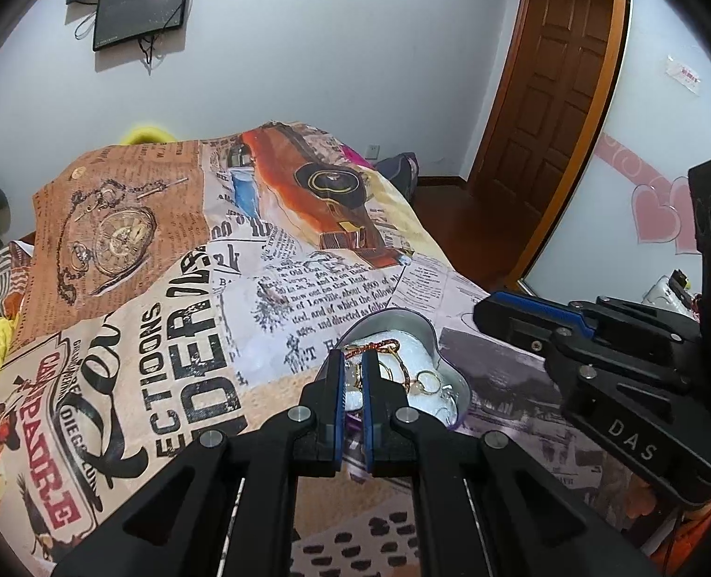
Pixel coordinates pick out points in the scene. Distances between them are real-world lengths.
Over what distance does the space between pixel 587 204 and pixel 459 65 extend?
47.69 inches

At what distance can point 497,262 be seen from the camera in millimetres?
1425

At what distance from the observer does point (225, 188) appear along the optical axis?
1.427 ft

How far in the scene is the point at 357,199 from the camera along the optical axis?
22.43 inches

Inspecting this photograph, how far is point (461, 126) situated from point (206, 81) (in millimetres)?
1626

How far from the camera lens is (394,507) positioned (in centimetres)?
13.4

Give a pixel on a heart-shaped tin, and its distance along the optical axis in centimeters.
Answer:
(431,333), 20.1 centimeters

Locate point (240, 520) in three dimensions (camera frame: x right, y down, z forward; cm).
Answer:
(-2.3, 4.7, 4.0)

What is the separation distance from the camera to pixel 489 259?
4.714ft

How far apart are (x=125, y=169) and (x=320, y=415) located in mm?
597

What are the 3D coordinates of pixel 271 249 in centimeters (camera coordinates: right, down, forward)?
(-10.8, -5.0, 35.4)

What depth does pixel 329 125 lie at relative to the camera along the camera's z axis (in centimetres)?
130.6

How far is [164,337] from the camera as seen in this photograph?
0.599ft

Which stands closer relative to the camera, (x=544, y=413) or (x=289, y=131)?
(x=544, y=413)

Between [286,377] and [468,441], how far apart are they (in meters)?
0.151

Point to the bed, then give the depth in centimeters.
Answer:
[177, 312], 19.9 centimeters

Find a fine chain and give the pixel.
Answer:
[403,366]

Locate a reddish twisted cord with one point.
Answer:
(371, 347)

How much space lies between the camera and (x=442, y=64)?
1.256 m

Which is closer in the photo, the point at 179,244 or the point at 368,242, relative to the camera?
the point at 179,244

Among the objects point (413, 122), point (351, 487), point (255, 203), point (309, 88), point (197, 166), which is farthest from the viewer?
point (413, 122)
